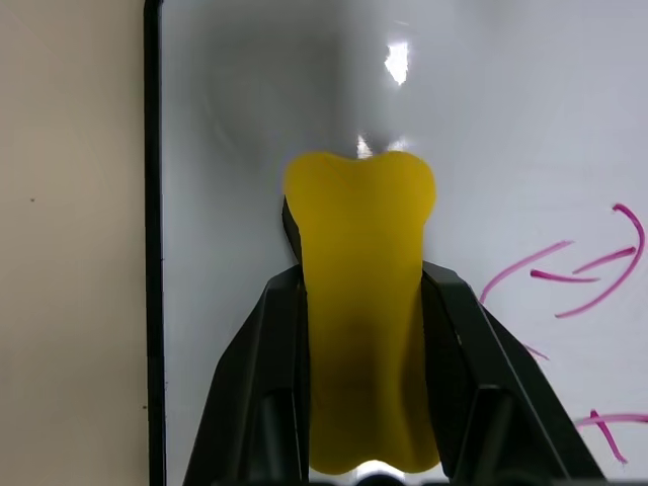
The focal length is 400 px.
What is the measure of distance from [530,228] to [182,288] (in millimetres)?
96

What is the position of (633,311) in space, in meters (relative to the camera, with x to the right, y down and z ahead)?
(0.089, 0.019, 0.112)

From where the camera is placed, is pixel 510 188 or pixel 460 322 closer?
pixel 460 322

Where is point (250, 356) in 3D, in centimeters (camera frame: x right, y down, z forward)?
(-1.2, 1.9, 6.8)

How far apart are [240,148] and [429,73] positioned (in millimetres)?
54

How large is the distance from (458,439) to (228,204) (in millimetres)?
74

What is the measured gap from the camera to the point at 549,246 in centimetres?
11.1

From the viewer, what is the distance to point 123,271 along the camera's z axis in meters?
0.100

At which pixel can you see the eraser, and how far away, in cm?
(360, 304), 8.0 cm

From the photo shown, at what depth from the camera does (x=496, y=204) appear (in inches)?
4.32

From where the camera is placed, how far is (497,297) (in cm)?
11.2

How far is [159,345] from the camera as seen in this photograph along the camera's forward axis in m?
0.106

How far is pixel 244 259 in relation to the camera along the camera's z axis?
103 mm

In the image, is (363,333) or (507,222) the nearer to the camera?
(363,333)

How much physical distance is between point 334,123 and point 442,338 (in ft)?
0.202

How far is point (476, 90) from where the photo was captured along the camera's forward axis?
0.348ft

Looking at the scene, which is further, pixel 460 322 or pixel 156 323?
pixel 156 323

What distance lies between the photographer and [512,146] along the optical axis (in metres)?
0.108
